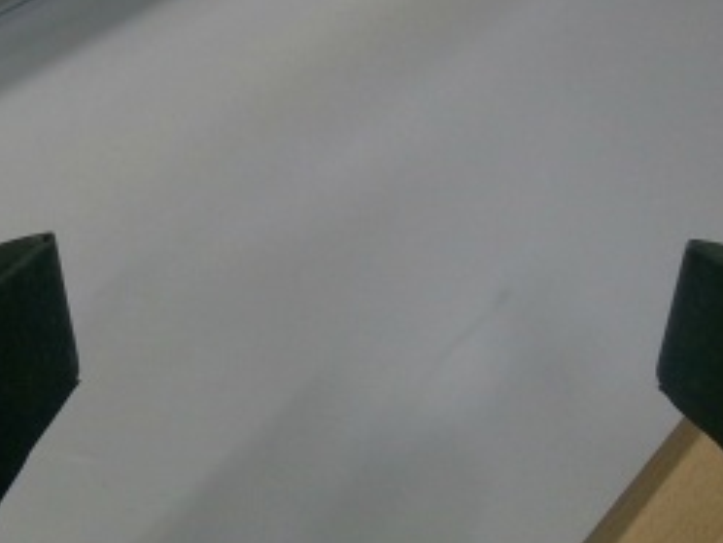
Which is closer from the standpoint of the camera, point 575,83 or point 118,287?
point 118,287

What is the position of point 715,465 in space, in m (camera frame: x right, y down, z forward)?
(0.076, 0.042, 0.140)

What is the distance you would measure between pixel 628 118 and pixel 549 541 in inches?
4.86

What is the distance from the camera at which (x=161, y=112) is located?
19.4cm

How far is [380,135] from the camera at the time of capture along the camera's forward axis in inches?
7.34

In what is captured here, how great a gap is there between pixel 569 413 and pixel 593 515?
21 millimetres

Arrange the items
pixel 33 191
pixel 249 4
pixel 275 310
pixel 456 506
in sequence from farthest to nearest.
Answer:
pixel 249 4 → pixel 33 191 → pixel 275 310 → pixel 456 506

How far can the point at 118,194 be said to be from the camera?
0.176 meters

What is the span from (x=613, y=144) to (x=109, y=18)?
0.174m

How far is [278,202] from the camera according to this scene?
0.173m

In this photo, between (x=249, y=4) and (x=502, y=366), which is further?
(x=249, y=4)

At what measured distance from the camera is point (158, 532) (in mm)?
125

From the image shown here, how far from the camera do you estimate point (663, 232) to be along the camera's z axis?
166 mm

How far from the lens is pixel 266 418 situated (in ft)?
0.455

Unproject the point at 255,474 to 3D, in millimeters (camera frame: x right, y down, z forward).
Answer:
(-23, 43, 132)

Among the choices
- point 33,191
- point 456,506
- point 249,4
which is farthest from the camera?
point 249,4

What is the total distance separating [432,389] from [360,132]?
8.3cm

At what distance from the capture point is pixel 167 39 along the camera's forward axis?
0.214m

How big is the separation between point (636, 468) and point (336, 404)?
64 mm

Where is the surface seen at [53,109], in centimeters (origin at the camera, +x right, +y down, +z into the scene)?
(-9.8, -5.2, 19.6)

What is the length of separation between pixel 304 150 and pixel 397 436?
8.9 centimetres

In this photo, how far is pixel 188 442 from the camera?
0.136 metres

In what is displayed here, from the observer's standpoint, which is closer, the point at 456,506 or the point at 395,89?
the point at 456,506
